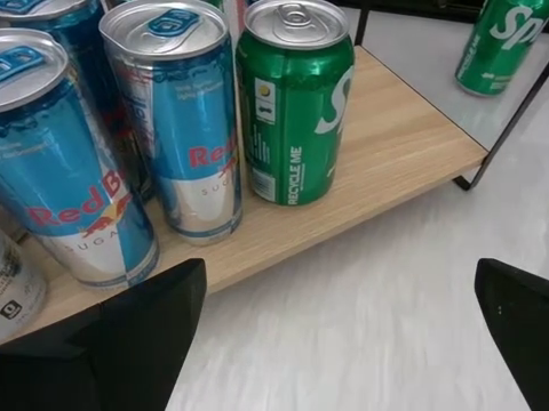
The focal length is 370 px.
What's nearer the camera in this picture, pixel 143,367 or pixel 221,21? -> Pixel 143,367
depth from camera for pixel 254,104 -> 202 mm
Between pixel 221,21 and pixel 360,91, what's the distance? -> 219 mm
Looking at this photo, is pixel 319,156 or pixel 151,365 farther from where the picture was taken? -> Pixel 319,156
